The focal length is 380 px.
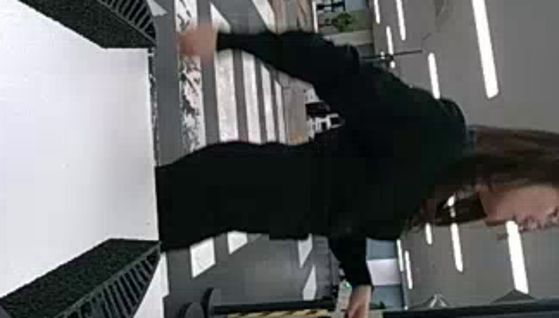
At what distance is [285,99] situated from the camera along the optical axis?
22.666 ft

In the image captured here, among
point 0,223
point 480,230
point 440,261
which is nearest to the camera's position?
point 0,223

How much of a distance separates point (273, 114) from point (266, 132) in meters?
0.664

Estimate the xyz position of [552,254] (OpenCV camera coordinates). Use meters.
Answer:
(2.295, 0.805, 3.061)

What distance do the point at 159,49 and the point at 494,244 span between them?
429.1 cm

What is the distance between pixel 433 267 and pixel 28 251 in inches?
344.73

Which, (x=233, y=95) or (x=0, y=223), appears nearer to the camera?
(x=0, y=223)

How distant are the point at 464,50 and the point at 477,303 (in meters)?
3.570

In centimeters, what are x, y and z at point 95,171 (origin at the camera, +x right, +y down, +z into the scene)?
(-26.4, 1.8, 55.1)

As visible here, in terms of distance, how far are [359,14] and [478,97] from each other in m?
8.531

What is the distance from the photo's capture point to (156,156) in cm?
223.2

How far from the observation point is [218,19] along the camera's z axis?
3.502m

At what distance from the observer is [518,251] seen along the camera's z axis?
3668mm

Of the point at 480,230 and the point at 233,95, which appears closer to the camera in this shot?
the point at 233,95

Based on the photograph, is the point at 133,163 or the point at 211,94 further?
the point at 211,94

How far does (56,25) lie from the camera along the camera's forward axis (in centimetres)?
49.9

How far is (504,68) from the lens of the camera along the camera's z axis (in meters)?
3.567

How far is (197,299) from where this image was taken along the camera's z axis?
2567 mm

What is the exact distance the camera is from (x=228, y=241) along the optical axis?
328.2 centimetres

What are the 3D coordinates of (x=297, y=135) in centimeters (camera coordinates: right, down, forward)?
(36.4, -46.9, 742.1)

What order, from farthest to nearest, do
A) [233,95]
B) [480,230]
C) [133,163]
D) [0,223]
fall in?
[480,230] > [233,95] > [133,163] > [0,223]

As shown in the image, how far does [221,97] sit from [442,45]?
156.14 inches

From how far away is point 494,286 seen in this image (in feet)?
14.924
